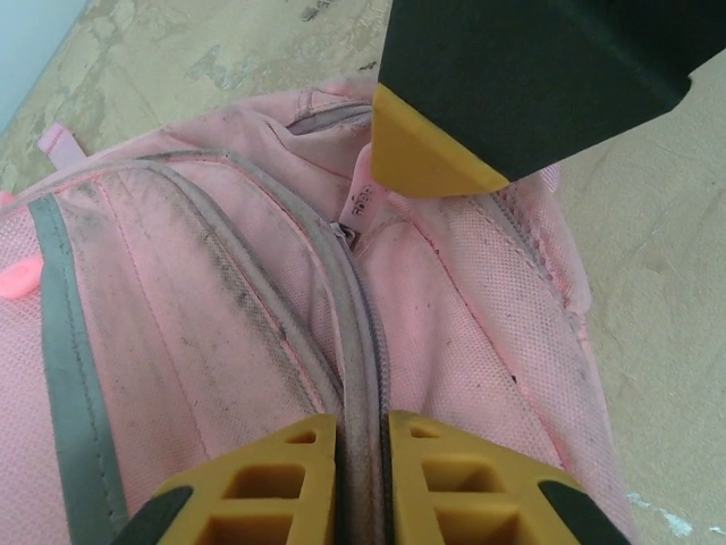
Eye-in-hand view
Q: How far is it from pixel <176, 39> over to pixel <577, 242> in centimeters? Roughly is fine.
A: 33 centimeters.
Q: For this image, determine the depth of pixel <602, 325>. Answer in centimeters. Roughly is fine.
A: 17 centimeters.
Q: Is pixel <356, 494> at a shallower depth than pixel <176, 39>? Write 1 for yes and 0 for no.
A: 1
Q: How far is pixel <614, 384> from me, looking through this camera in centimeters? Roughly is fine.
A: 16 centimeters.
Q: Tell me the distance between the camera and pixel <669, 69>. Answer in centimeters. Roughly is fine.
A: 5 centimeters.
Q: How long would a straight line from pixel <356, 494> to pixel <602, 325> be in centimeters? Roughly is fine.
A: 14 centimeters.
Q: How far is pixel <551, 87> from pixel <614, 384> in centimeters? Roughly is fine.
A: 14 centimeters.
